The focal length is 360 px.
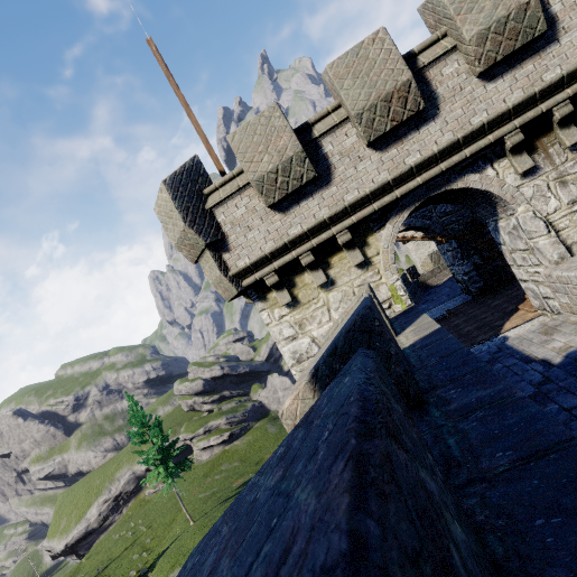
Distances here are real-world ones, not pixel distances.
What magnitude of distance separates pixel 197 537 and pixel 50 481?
67440 mm

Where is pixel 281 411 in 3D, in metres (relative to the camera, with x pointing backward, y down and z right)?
(-3.31, 1.14, -0.06)

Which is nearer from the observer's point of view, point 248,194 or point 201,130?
point 248,194

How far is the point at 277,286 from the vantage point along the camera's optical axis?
8903mm

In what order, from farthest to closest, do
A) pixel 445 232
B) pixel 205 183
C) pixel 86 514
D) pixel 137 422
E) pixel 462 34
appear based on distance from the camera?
pixel 86 514 > pixel 137 422 > pixel 445 232 > pixel 205 183 > pixel 462 34

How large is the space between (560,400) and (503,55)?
255 inches

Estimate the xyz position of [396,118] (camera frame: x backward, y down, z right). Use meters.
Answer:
(-7.48, -3.54, 2.24)

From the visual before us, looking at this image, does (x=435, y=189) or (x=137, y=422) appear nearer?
(x=435, y=189)

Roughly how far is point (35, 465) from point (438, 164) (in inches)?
3811

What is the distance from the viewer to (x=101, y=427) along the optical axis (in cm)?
7851

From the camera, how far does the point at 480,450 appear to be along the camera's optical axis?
2081 mm

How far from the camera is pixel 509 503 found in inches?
63.9

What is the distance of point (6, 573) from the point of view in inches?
3071

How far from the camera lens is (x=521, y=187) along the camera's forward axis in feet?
25.5

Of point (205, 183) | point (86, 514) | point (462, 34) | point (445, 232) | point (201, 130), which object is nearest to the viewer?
point (462, 34)

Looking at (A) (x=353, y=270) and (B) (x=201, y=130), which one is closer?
(A) (x=353, y=270)

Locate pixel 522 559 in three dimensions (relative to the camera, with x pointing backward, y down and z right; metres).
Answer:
(-1.35, 1.04, 0.90)

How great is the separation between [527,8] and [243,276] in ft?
25.4

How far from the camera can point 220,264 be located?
8742 mm

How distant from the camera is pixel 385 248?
837cm

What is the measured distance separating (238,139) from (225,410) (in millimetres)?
65030

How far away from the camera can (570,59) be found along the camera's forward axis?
7023mm

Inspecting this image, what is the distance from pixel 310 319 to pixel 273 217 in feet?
8.69
